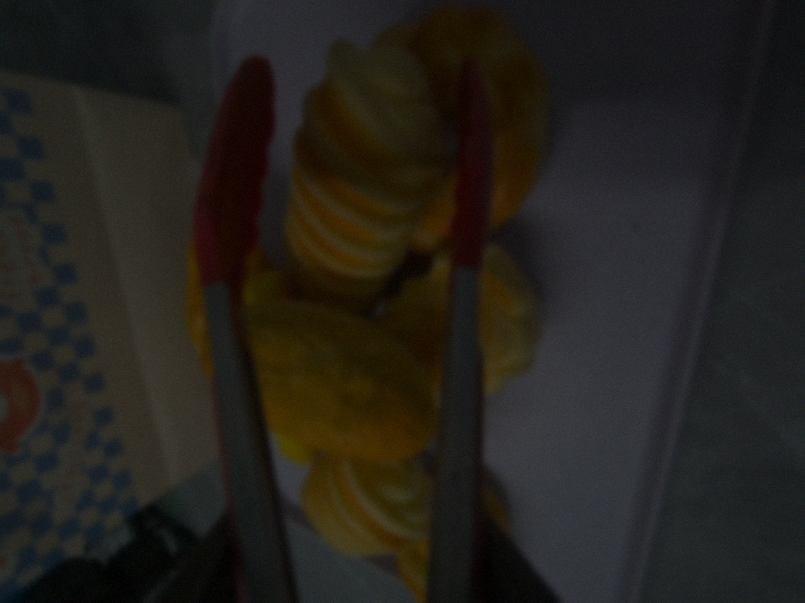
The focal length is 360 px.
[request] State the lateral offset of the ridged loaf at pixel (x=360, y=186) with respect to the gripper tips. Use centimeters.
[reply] The lateral shift required before the jaws line up with the ridged loaf at pixel (x=360, y=186) is 0.5 cm to the right.
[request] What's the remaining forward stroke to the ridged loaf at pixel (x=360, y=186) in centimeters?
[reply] Projected onto the approach axis, the distance from the fingertips to the ridged loaf at pixel (x=360, y=186) comes to 8.0 cm.
